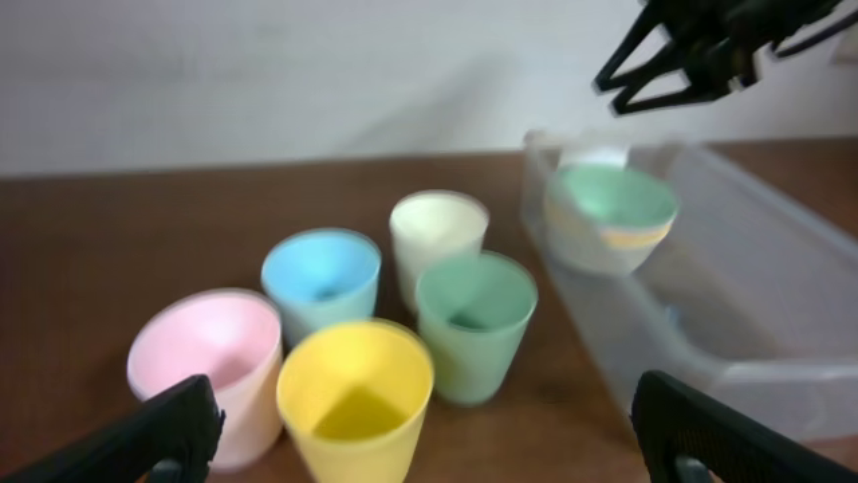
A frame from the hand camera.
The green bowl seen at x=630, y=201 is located 425 millimeters from the end effector's fingertips.
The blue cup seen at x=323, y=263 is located 244 millimeters from the end effector's fingertips.
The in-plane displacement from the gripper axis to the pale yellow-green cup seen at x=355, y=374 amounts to 45 millimeters left and 115 millimeters down.
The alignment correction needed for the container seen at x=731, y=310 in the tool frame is 272 millimeters right and 155 millimeters down.
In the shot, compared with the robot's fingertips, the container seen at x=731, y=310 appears higher.
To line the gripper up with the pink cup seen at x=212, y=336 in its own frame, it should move 135 millimeters left and 97 millimeters down.
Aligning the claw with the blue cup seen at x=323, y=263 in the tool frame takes 80 millimeters left and 85 millimeters down.
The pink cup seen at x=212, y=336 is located 220 millimeters from the end effector's fingertips.
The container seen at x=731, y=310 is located 403 millimeters from the end effector's fingertips.
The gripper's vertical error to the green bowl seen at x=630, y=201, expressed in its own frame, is 90 millimeters down.
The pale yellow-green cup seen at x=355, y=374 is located 179 millimeters from the end effector's fingertips.
